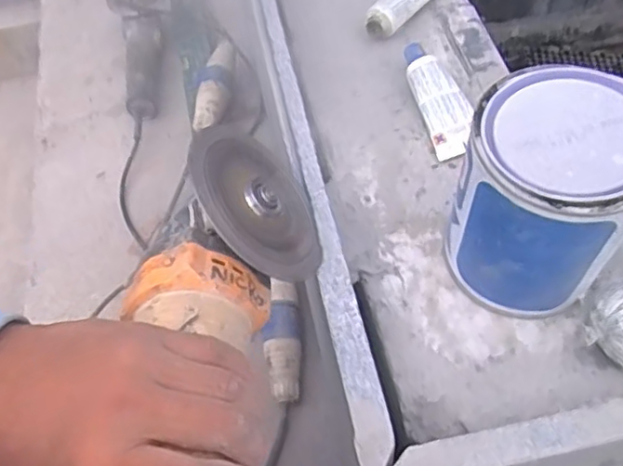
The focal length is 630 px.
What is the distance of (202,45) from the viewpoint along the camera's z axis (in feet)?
3.79

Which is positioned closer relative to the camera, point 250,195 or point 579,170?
point 579,170

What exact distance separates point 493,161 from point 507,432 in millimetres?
143

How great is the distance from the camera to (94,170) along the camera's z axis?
104.3cm

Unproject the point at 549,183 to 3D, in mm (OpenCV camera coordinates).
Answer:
(118, -25, 310)

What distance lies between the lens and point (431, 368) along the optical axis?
0.39 metres

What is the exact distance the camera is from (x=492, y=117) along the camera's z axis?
338 millimetres

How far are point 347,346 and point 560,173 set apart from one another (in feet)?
0.49

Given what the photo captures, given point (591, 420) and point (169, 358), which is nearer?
point (169, 358)

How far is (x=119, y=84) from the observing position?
1.16 meters

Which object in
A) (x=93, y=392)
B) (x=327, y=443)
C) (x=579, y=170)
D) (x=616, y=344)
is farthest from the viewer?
(x=327, y=443)

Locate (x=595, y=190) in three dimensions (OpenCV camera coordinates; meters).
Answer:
(0.140, -0.021, 0.305)

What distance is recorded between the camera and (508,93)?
0.35m

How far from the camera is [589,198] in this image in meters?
0.30

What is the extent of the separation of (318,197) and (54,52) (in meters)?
1.05

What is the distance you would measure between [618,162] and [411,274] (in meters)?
0.16

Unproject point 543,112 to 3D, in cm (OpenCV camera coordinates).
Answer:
(12.6, -6.6, 33.8)

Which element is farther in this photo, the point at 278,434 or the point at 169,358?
the point at 278,434

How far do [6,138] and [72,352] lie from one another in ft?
5.75

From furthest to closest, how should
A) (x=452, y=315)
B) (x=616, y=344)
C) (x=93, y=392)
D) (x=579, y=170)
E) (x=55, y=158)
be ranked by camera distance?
(x=55, y=158)
(x=452, y=315)
(x=616, y=344)
(x=579, y=170)
(x=93, y=392)

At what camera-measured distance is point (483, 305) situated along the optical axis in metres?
0.41

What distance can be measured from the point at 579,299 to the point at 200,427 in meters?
0.26

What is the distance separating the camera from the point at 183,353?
282mm
